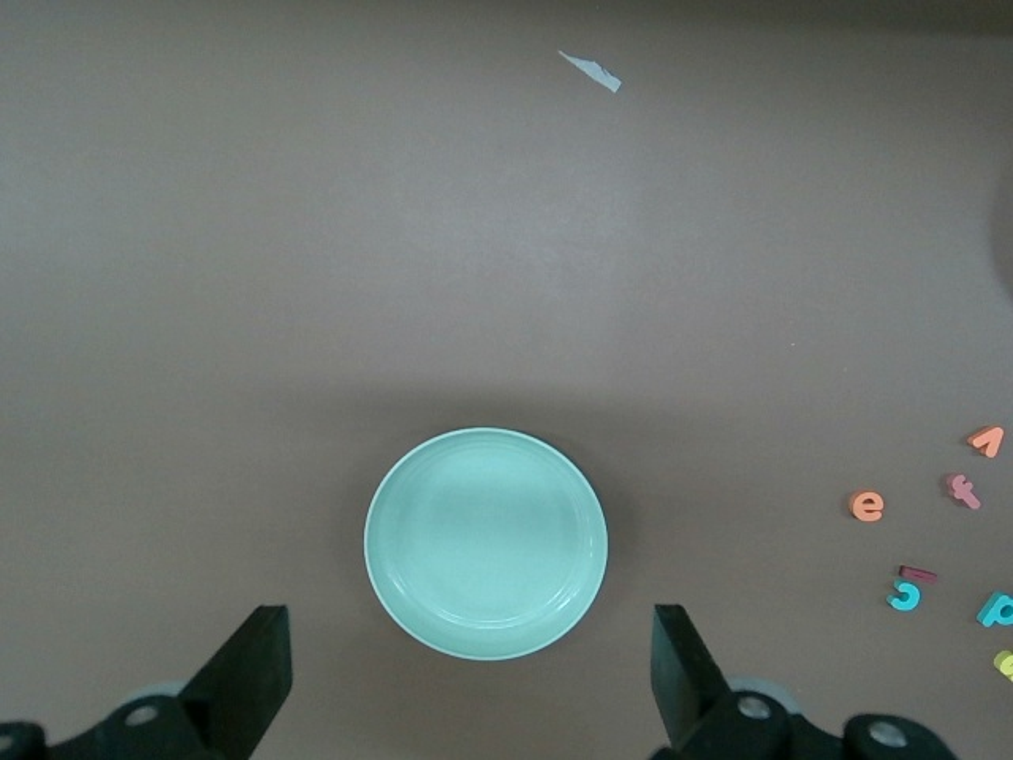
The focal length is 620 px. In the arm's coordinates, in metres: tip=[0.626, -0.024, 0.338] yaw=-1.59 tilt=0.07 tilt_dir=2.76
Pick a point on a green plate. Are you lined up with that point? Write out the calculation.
Green plate: at (486, 537)
Spot straight below the gripper: (509, 397)
Gap right in the image ~ -0.022 m
Gap up in the image ~ -0.118 m
Image right, in the arm's axes = (cos(yaw), sin(yaw)) = (cos(-1.59), sin(-1.59)) = (-0.019, -1.000)
Image up, in the arm's axes = (-sin(yaw), cos(yaw)) = (1.000, -0.019)
Move = gap right * image right + gap up * image up = -0.022 * (-0.019, -1.000) + (-0.118) * (1.000, -0.019) = (-0.118, 0.024) m
New position = tip + move = (0.626, -0.024) + (-0.118, 0.024) = (0.508, 0.000) m
Distance to move = sqrt((-0.118)**2 + 0.024**2) = 0.120 m
Lined up (within 0.02 m)? 0.120 >= 0.02, so no
